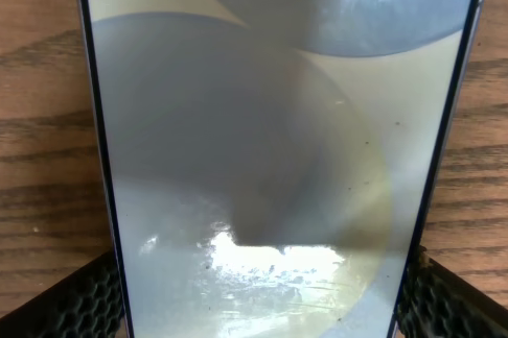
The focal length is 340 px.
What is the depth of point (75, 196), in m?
0.088
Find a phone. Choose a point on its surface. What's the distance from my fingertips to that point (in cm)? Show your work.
Where the fingertips would meet: at (249, 270), depth ≈ 9.5 cm
Phone: at (276, 67), depth ≈ 6.6 cm
Forward = object depth − fingertip depth = 6.6 − 9.5 = -2.9 cm
Right of the fingertips ≈ 0.6 cm
Down from the fingertips ≈ -5.0 cm
Straight-line distance = √(forward² + right² + down²) = √((-2.9)² + 0.6² + (-5.0)²) = 5.8 cm
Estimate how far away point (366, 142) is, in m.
0.072
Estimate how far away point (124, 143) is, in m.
0.073
